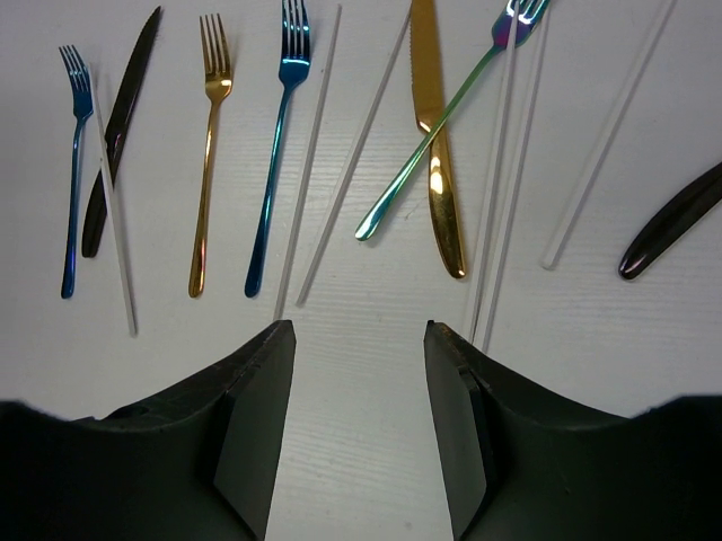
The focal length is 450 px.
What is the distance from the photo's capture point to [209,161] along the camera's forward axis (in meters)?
0.34

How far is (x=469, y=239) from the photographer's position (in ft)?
0.91

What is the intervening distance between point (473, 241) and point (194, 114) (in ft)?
0.78

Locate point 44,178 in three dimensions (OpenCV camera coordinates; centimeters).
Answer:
(-28.0, -8.1, 39.3)

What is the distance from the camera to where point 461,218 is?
0.28 m

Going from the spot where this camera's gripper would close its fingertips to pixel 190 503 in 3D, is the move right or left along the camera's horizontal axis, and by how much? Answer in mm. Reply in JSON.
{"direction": "left", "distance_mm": 25}

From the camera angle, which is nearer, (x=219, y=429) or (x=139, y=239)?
(x=219, y=429)

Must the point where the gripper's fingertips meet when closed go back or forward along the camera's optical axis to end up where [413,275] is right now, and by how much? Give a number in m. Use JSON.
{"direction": "forward", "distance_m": 0.137}

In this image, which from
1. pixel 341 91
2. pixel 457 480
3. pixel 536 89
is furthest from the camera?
pixel 341 91

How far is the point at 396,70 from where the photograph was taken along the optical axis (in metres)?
0.30

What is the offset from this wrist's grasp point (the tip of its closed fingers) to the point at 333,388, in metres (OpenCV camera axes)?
(-0.016, 0.059, 0.148)

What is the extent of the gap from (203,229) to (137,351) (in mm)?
112

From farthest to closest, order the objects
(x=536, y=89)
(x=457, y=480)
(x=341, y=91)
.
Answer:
1. (x=341, y=91)
2. (x=536, y=89)
3. (x=457, y=480)

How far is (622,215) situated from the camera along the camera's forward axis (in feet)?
0.82

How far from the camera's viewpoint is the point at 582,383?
251mm

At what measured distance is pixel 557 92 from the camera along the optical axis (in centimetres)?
26.7

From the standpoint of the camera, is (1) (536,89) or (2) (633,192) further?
(1) (536,89)

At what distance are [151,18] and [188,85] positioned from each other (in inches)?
2.83

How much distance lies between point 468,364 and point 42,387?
1.351 ft

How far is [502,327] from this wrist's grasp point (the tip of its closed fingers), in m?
0.15

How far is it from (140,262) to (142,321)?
0.05 meters

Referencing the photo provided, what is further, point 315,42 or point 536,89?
point 315,42

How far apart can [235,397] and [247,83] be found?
1.002ft

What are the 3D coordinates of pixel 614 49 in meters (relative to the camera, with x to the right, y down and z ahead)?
(0.151, -0.129, 0.259)

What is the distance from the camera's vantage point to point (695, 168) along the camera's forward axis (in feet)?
0.79

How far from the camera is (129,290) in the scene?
0.36 metres

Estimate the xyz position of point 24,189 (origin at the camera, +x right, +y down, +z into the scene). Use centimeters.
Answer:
(-30.3, -7.2, 40.0)
